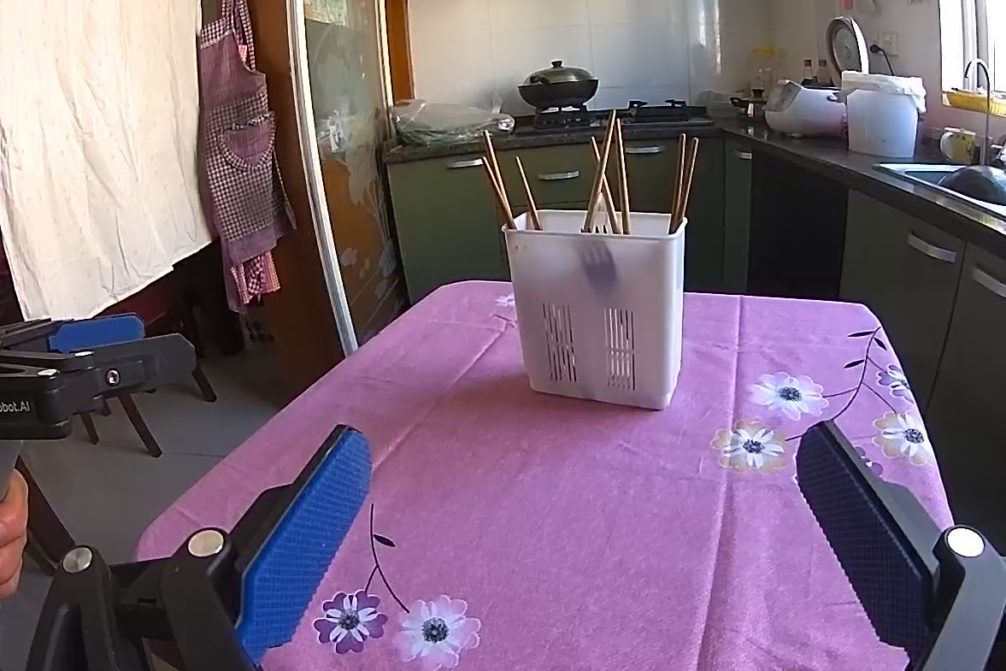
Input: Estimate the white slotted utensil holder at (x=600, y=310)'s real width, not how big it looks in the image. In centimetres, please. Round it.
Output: 14 cm.
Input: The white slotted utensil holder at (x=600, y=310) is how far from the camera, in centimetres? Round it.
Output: 42 cm.
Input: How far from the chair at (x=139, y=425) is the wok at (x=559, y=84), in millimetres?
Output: 2063 mm.
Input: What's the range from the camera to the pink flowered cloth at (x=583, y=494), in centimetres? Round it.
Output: 36 cm.
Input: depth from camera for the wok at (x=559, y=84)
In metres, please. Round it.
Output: 1.94 m.
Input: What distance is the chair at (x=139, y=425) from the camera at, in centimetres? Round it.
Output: 136 cm.
